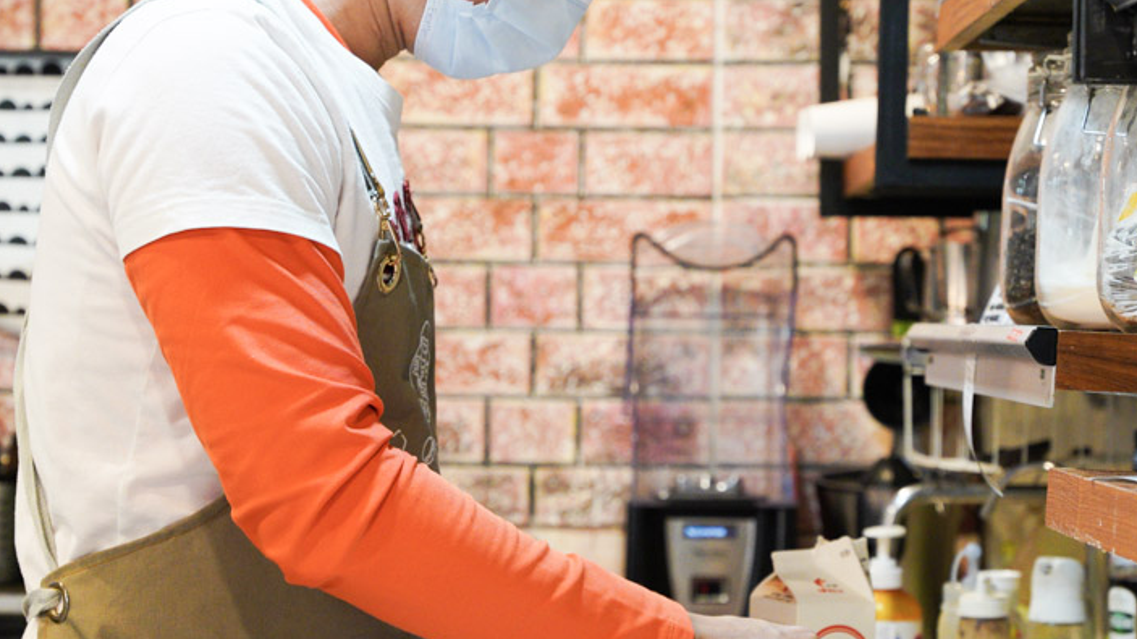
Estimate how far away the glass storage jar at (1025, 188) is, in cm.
153.3
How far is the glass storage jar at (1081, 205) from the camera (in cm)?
132.1
